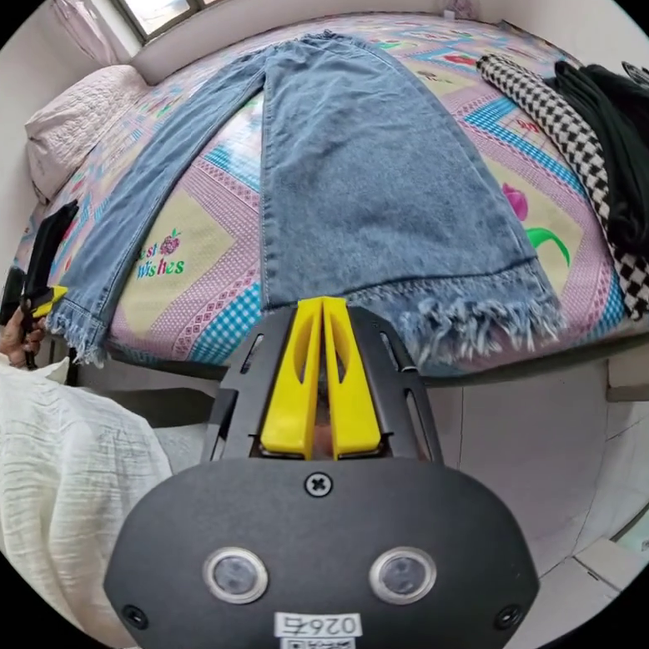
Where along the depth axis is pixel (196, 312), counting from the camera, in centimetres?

21.3 centimetres

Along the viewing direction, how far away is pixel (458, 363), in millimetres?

166 millimetres

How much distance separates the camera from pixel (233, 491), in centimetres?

4.5 centimetres

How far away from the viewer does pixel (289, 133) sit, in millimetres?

235 millimetres

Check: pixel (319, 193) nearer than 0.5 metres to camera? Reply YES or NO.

YES

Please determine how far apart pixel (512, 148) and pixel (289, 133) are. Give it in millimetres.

285 millimetres

